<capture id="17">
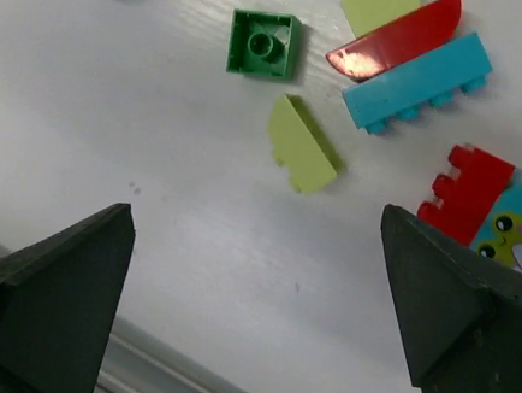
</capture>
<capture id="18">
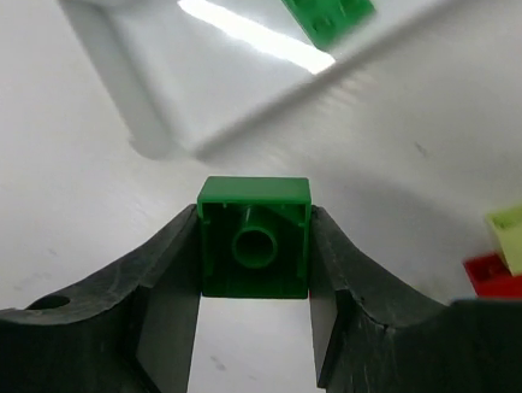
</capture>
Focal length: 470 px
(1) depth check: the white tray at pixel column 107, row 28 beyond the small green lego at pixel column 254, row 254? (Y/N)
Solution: Y
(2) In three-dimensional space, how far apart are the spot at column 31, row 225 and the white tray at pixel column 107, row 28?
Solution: 128 millimetres
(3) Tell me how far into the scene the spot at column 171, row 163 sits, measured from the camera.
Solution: 254 millimetres
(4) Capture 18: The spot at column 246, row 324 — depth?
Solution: 263 millimetres
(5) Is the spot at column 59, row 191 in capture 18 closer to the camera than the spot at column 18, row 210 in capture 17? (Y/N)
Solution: Y
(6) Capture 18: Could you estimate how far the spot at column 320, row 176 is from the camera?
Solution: 236 millimetres
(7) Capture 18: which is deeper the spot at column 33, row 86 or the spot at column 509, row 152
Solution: the spot at column 33, row 86
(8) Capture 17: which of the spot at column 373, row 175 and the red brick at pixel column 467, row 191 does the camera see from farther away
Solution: the spot at column 373, row 175
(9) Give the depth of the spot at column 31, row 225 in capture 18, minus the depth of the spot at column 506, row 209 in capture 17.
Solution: 82 millimetres
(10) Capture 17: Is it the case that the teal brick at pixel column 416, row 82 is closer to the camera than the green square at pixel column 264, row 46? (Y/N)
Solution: Y
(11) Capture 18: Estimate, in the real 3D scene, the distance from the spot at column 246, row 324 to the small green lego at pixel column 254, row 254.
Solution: 135 millimetres
